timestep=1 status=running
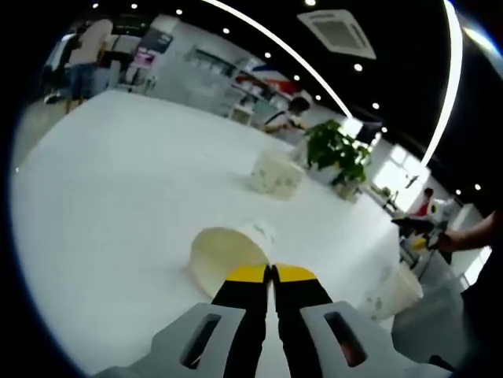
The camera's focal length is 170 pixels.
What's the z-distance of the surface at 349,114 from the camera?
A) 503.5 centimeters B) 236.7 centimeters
A
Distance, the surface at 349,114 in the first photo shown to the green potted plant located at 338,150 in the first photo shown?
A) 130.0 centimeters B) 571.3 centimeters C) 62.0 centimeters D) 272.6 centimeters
B
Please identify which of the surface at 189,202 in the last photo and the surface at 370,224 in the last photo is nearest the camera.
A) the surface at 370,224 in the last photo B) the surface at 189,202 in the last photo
B
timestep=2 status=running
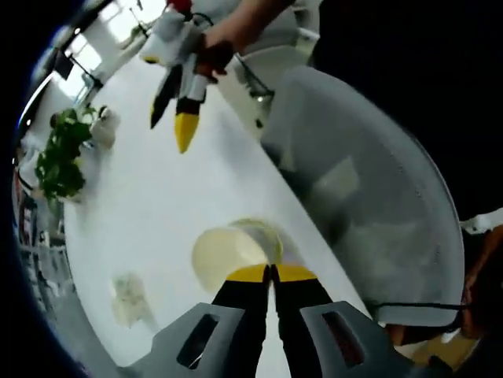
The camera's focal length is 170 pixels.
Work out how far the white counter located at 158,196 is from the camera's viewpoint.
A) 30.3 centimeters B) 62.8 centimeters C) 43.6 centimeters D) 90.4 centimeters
A
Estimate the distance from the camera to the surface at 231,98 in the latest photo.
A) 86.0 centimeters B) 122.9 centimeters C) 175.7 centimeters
B
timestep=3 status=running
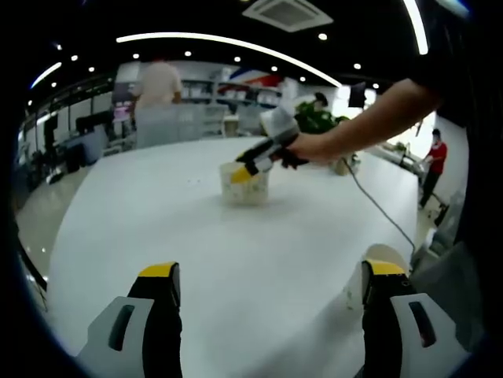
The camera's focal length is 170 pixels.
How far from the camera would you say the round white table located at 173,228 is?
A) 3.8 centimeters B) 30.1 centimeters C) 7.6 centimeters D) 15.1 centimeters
B
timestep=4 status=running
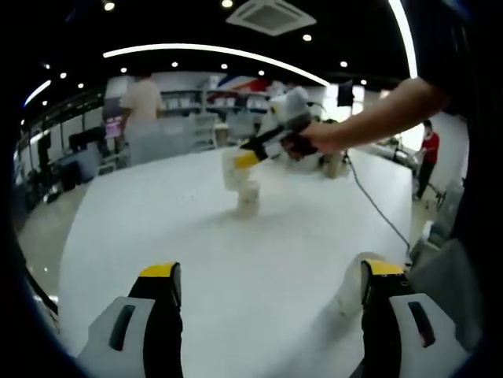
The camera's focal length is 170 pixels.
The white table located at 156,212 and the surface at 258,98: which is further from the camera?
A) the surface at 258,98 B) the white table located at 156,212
A
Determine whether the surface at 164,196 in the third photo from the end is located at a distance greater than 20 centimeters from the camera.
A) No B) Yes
B
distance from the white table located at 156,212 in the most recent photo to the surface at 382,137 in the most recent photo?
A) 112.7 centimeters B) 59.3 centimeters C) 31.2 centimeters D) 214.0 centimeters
B
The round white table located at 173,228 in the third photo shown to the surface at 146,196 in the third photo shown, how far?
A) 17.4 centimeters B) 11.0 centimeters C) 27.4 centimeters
A
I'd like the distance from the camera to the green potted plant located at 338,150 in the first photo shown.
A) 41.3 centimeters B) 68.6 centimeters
B
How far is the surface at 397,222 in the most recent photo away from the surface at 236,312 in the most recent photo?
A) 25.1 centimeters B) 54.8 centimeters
B
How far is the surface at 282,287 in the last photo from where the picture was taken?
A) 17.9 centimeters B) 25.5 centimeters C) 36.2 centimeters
B
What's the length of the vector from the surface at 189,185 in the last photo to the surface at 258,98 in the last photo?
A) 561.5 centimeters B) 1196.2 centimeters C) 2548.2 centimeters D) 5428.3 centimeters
A
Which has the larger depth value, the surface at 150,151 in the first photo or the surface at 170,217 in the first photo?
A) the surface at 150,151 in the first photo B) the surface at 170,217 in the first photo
A
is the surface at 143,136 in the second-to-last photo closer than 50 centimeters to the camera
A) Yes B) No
B
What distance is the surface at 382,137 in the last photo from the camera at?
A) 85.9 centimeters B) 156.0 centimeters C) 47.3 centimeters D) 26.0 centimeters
D
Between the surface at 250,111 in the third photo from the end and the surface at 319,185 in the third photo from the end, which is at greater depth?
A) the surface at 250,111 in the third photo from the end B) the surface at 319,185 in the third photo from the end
A
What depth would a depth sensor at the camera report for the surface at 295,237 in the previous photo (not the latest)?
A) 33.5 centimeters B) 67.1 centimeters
A
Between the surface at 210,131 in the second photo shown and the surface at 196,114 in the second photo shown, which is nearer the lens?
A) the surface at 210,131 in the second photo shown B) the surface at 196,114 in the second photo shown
B
